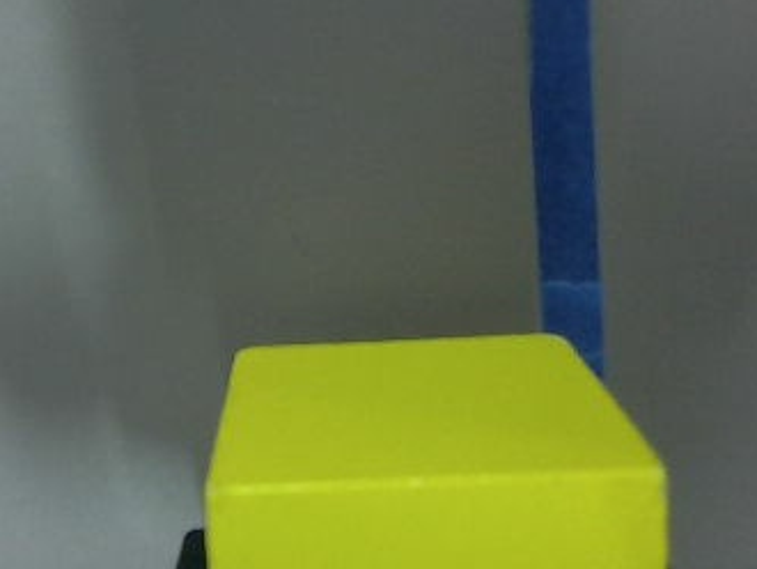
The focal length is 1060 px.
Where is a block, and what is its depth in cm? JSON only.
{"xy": [436, 547], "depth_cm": 11.3}
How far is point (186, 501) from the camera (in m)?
0.18
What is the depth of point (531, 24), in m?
0.17
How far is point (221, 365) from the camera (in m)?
0.18
